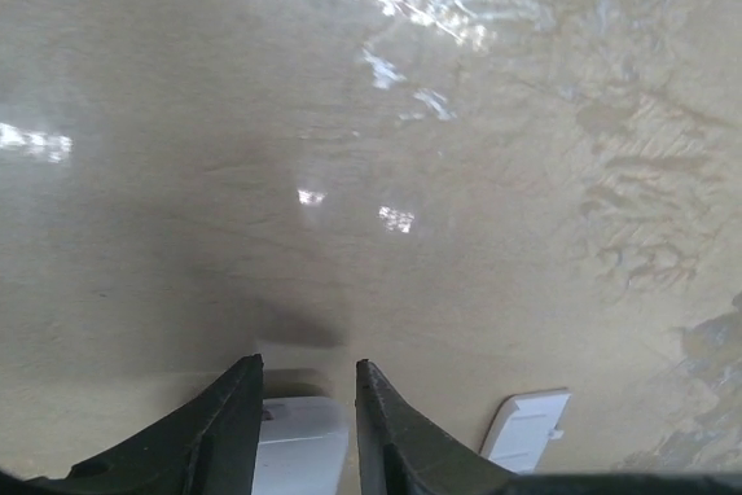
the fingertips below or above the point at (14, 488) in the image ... Above.
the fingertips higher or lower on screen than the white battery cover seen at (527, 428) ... Higher.
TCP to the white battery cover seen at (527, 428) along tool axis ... 0.014 m.
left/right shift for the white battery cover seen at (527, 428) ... Right 0.088 m.
